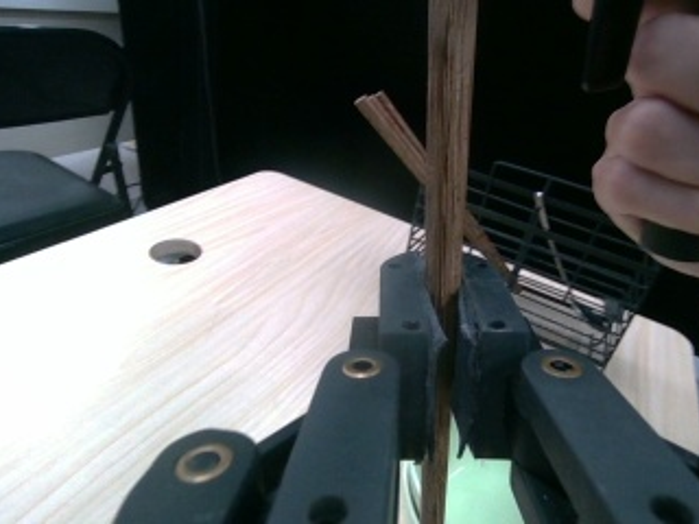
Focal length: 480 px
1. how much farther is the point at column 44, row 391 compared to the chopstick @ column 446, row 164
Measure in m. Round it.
0.25 m
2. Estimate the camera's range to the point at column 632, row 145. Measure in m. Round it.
0.14 m
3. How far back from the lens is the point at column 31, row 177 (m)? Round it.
1.07 m
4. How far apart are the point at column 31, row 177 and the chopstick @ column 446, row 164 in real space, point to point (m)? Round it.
1.22 m
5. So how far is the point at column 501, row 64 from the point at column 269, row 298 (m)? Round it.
0.79 m
